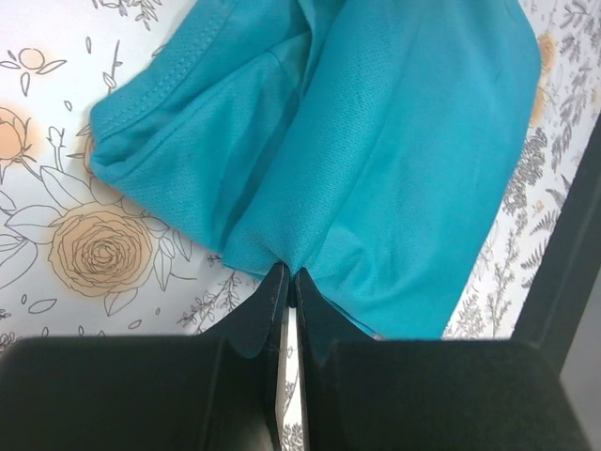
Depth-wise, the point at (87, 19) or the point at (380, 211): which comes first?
the point at (87, 19)
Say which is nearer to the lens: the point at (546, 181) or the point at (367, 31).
the point at (367, 31)
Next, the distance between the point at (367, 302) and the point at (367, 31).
5.1 inches
